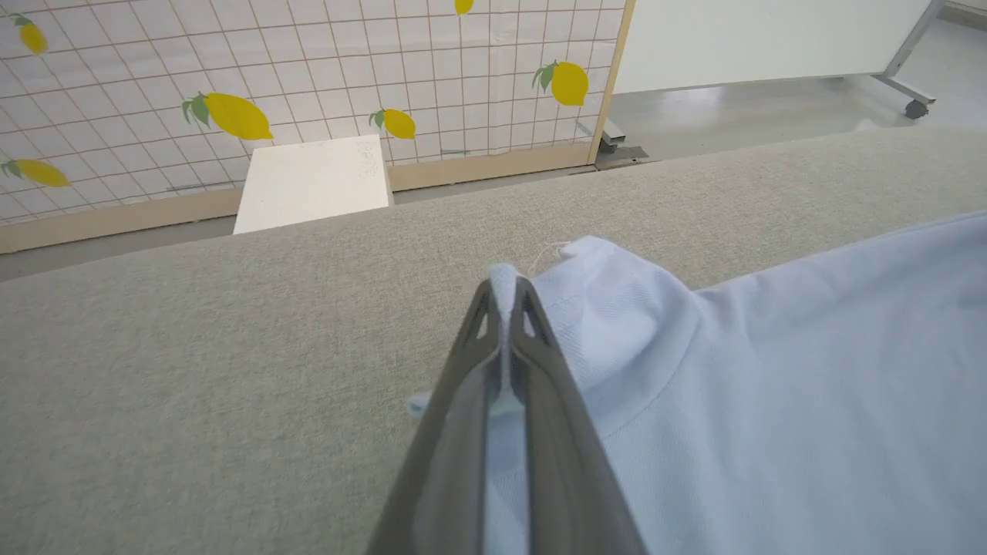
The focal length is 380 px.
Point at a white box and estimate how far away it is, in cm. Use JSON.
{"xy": [311, 181], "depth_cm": 61.4}
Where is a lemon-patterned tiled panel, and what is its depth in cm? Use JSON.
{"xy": [309, 70], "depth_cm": 59.1}
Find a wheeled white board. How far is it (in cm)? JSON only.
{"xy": [770, 39], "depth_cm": 96.9}
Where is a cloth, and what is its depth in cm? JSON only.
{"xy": [770, 385], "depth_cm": 16.3}
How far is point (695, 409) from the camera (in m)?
0.151
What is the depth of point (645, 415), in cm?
15.2
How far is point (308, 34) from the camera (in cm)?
55.5
